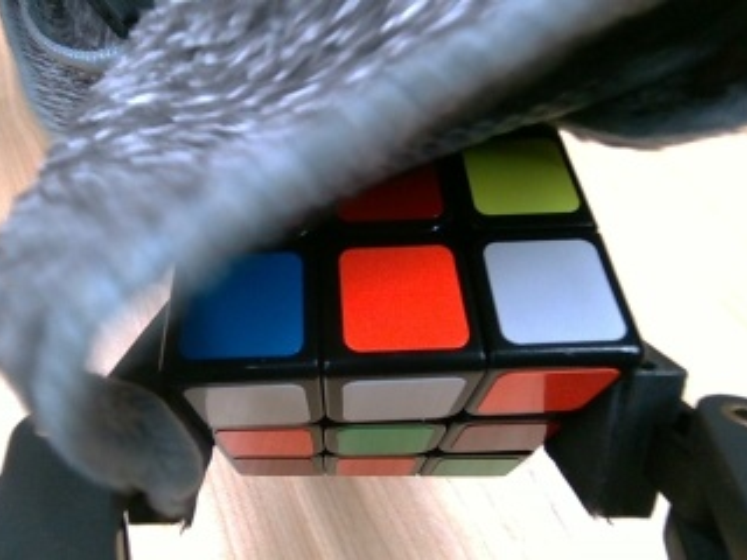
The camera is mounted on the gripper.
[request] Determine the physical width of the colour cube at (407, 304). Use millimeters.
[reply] 61
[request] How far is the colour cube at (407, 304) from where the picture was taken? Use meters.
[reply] 0.066
